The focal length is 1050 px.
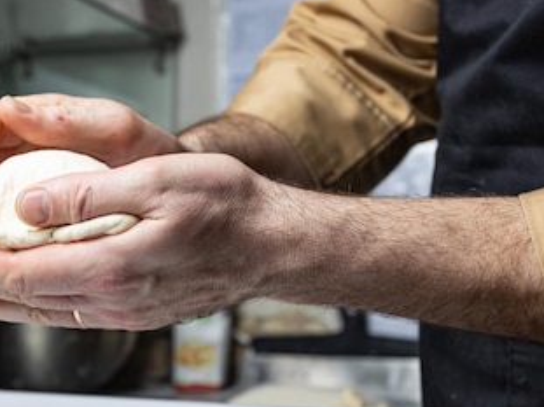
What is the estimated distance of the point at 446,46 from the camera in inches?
45.9

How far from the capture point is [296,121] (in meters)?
1.20

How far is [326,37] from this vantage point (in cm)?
128

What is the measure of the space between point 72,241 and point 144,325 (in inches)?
3.4

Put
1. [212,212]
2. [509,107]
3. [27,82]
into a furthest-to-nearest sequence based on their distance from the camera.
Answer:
[27,82] → [509,107] → [212,212]

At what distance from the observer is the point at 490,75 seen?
108 cm

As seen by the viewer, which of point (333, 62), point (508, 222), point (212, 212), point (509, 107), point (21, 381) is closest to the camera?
point (212, 212)

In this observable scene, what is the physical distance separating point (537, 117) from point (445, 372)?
282mm

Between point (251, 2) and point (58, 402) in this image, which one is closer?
point (58, 402)

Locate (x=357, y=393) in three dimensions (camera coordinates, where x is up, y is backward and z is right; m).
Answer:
(-0.35, -1.93, 0.16)

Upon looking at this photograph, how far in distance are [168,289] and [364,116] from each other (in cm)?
64

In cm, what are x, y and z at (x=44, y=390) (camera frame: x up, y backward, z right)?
(-32, -178, -39)

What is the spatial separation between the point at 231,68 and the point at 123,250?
7.02 feet

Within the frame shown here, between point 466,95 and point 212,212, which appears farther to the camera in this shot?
point 466,95

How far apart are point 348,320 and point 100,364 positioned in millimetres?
531

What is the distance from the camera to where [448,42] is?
1.16 meters

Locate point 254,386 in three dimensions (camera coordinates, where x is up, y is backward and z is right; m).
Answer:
(-0.37, -2.09, -0.03)

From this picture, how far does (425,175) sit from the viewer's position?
2324 mm

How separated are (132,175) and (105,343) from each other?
1.29m

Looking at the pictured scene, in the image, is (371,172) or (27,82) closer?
(371,172)

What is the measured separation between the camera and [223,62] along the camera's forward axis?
2.73 m

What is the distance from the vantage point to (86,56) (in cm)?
259

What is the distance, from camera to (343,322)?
216 cm
